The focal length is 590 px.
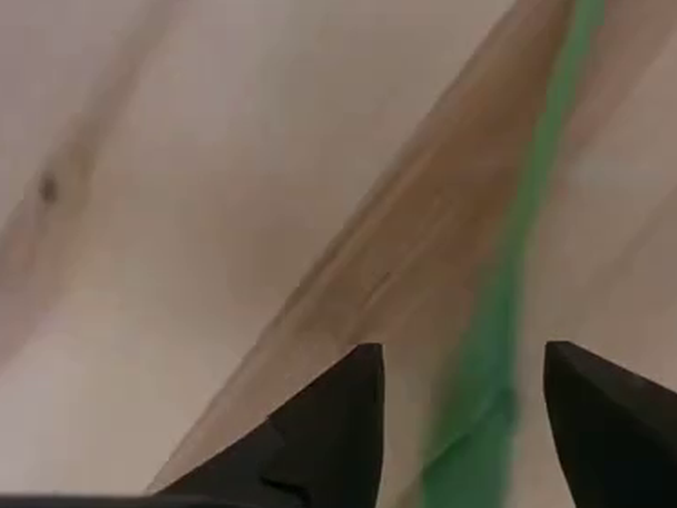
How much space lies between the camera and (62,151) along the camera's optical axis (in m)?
0.108

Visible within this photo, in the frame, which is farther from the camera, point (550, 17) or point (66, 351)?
point (66, 351)

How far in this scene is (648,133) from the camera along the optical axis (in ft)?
0.350

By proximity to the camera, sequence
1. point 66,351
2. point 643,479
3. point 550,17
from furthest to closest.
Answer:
1. point 66,351
2. point 550,17
3. point 643,479

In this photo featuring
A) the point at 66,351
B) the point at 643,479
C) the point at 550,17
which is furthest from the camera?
the point at 66,351

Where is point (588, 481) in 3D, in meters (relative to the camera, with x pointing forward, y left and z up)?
(0.081, -0.036, -0.033)

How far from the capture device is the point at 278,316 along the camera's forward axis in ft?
0.392

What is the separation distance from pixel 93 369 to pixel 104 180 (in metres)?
0.039

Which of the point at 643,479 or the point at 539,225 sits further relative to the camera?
the point at 539,225

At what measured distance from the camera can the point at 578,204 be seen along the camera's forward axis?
0.366ft

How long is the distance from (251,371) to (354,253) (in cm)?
3.3

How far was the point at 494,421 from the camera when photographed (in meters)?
0.129

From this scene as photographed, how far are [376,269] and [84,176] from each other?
5.5cm

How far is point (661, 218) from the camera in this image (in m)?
0.112

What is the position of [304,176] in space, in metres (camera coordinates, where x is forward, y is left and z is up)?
(0.110, 0.006, 0.014)

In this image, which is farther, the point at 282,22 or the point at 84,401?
the point at 84,401

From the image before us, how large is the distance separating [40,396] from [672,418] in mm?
117

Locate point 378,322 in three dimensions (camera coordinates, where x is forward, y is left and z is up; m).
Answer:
(0.120, -0.008, -0.014)

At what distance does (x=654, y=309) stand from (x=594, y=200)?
3.0cm

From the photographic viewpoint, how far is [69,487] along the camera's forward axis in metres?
0.134

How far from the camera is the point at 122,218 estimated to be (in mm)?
112

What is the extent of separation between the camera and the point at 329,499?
0.069m

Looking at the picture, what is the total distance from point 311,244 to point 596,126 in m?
0.058
